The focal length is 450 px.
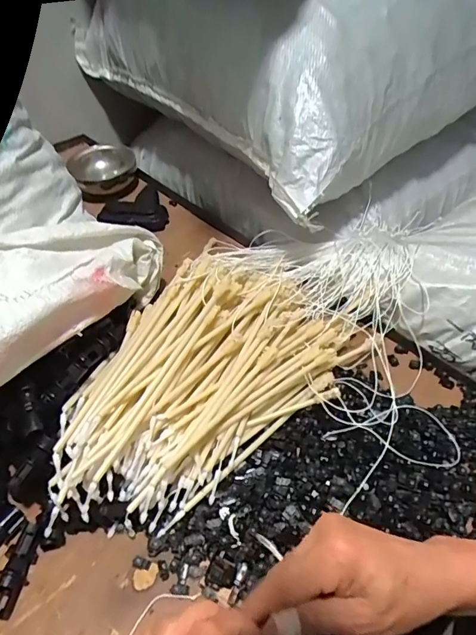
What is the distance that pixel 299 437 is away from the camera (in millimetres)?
452

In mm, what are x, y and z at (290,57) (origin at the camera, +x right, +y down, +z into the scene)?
(55, -268, 460)

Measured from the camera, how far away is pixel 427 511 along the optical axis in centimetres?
38.8

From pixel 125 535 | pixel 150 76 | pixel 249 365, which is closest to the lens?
pixel 125 535

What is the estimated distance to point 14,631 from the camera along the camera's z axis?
1.151 ft

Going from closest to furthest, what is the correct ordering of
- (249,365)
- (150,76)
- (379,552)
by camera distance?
(379,552) < (249,365) < (150,76)

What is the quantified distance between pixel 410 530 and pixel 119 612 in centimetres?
24.9

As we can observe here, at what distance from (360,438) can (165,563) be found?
0.691 feet

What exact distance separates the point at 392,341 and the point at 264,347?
0.174 m

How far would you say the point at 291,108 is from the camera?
462 mm

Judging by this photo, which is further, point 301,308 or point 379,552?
point 301,308

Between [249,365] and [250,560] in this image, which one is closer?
[250,560]

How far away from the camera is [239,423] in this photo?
43.6 centimetres

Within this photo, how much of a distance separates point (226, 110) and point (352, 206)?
22.3 centimetres

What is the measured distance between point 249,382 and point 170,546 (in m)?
0.164

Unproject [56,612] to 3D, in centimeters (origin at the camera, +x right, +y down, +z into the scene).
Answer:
(-14.7, 23.7, 35.9)

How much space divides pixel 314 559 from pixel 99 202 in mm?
630

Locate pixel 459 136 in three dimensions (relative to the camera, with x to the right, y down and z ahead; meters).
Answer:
(0.380, -0.309, 0.764)

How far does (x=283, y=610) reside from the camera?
25.6 centimetres

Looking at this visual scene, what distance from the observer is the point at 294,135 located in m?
0.461

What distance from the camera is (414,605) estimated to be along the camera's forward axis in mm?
258

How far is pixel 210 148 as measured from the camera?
709mm

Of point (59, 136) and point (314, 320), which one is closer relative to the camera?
point (314, 320)
